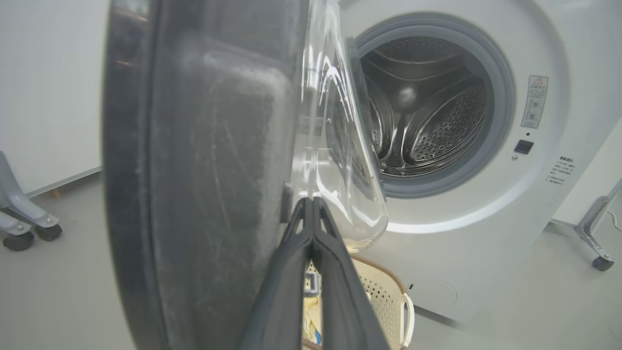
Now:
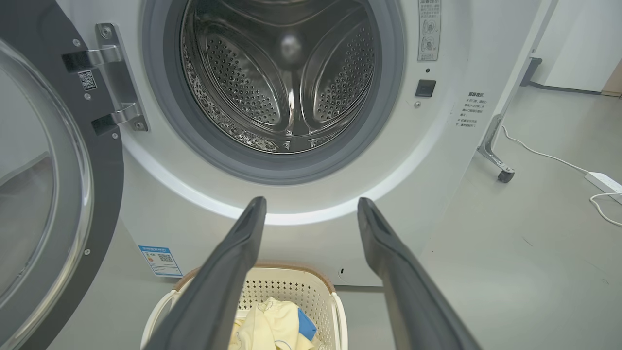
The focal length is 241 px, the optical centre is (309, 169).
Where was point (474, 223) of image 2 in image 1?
[553, 299]
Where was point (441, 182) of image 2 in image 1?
[524, 227]
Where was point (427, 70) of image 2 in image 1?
[528, 133]
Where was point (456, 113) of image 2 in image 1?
[546, 170]
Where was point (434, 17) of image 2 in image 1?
[540, 98]
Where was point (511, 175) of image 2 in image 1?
[609, 264]
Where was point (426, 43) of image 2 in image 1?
[530, 115]
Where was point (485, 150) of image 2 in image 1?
[583, 231]
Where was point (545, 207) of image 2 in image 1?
out of view
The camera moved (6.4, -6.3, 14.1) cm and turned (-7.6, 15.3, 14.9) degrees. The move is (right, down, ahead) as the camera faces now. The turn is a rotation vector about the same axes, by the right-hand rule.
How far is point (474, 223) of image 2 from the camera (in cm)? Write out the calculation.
Same point in image 1: (553, 299)
Lens distortion: too large to triangulate
Estimated depth: about 76.0 cm
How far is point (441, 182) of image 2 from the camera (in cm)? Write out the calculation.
Same point in image 1: (524, 227)
Lens distortion: too large to triangulate
Estimated depth: about 36.3 cm
